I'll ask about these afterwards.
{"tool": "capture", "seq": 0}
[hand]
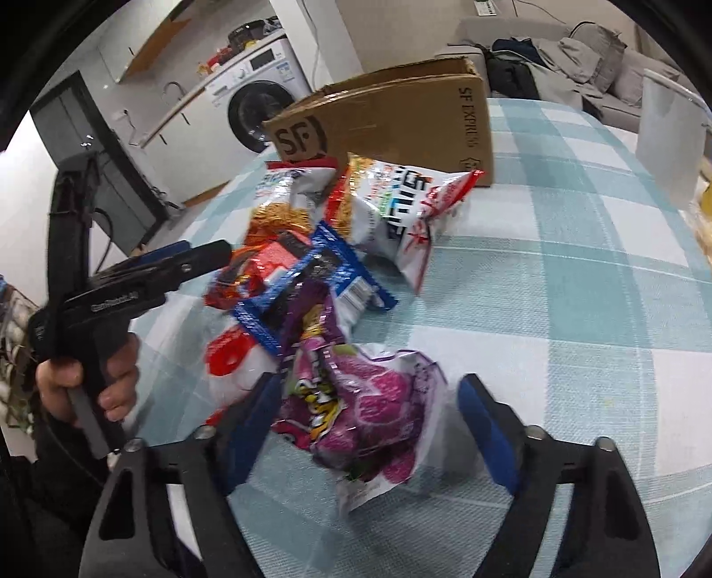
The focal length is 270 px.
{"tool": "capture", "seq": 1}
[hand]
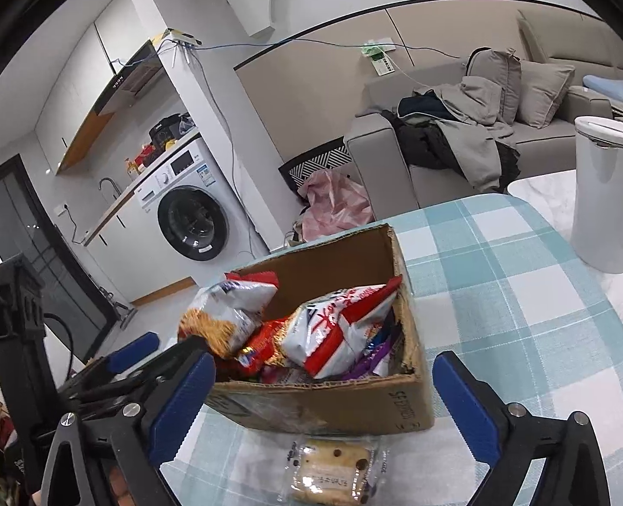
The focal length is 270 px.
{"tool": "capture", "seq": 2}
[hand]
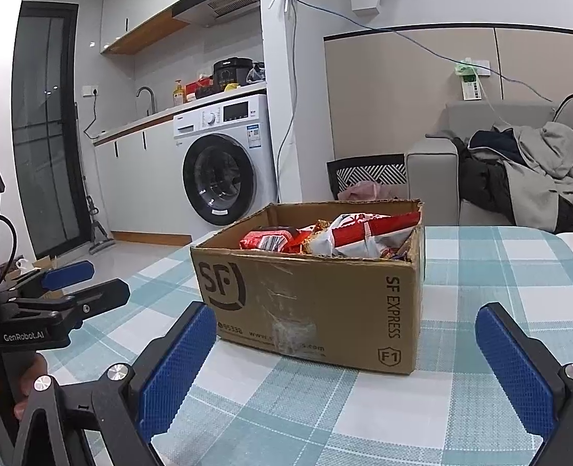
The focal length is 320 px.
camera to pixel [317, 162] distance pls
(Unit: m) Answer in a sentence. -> The camera is 1.707 m from pixel [317, 162].
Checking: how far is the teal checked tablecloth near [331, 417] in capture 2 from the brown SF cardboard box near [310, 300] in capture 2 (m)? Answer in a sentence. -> That's roughly 0.091 m.
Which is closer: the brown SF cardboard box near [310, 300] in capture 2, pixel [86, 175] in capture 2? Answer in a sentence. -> The brown SF cardboard box near [310, 300] in capture 2 is closer to the camera.
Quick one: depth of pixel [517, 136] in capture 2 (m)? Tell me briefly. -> 1.040 m from the camera.
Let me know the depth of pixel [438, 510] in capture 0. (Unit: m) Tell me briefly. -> Estimated at 0.094 m.
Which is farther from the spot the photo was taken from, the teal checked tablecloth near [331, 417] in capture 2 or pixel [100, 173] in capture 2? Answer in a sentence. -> Pixel [100, 173] in capture 2 is further away.
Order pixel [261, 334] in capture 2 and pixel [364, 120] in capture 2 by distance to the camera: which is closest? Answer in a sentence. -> It looks like pixel [261, 334] in capture 2 is nearer.
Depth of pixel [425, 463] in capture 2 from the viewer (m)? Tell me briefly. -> Around 0.143 m.
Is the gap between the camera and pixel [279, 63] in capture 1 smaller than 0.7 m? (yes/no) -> no
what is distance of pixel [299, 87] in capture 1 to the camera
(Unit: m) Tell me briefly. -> About 1.485 m.
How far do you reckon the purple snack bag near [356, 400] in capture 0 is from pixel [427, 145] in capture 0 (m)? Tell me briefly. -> Around 0.198 m.
